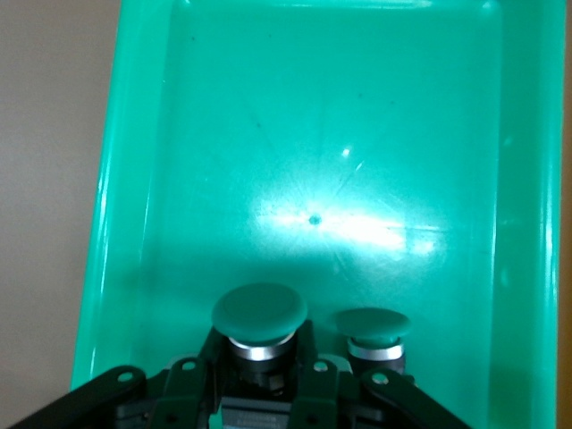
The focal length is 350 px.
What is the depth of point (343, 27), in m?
0.217
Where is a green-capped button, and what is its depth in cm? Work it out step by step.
Location: (259, 313)
Edge pixels: (212, 314), (307, 314)
Size in the image = 307 − 212 = 95 px
Actual size ≈ 4.0 cm
Distance from the camera = focal length × actual size ÷ size in the image = 350 × 4.0 ÷ 95 = 14.7 cm
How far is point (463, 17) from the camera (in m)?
0.213
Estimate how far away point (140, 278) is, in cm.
21.3
